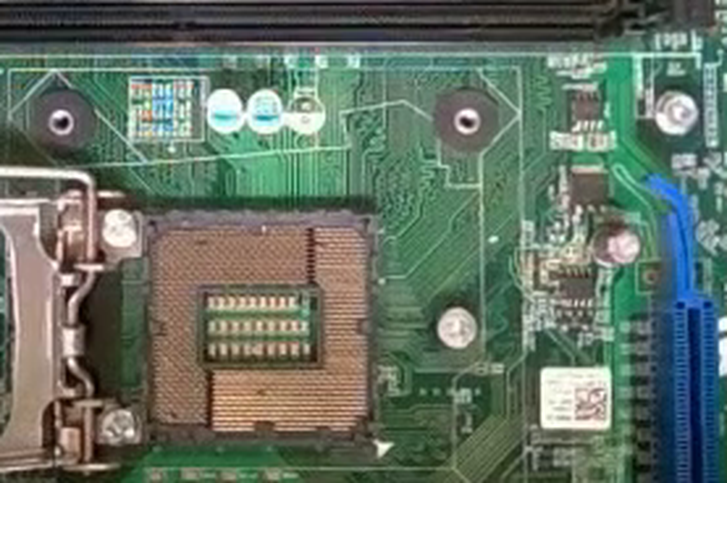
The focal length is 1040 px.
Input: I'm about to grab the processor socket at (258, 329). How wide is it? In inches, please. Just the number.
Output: 1.6
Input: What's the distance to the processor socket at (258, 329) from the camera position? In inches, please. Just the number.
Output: 7.5
